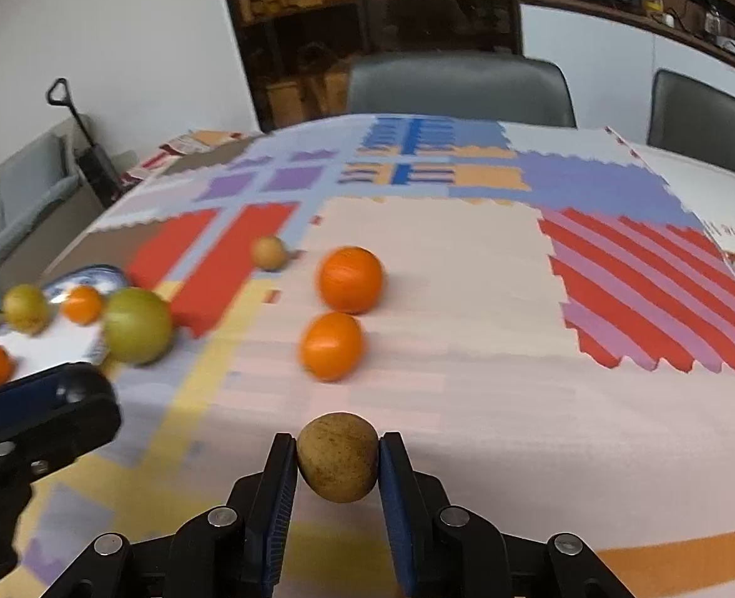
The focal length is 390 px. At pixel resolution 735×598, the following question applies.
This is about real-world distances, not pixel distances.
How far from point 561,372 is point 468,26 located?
3.995ft

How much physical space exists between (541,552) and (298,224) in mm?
297

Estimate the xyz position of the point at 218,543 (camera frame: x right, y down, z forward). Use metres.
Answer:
(-0.030, 0.050, 0.063)

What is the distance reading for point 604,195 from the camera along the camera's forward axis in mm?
320

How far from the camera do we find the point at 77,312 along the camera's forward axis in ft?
0.791

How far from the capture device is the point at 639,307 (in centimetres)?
20.5

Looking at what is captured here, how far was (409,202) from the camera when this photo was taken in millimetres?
327

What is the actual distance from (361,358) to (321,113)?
4.038 ft

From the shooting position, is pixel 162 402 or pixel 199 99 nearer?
pixel 162 402

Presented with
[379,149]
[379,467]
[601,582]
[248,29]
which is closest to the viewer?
[601,582]

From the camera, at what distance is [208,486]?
5.92 inches

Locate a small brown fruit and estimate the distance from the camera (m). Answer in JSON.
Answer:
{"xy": [339, 456], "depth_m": 0.106}

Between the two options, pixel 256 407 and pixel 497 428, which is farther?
pixel 256 407

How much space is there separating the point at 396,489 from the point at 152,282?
282mm

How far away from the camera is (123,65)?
1.280m

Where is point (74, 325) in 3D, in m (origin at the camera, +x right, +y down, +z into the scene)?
(-0.244, 0.015, 0.254)

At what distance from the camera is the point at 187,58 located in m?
1.273

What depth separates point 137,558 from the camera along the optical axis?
58mm
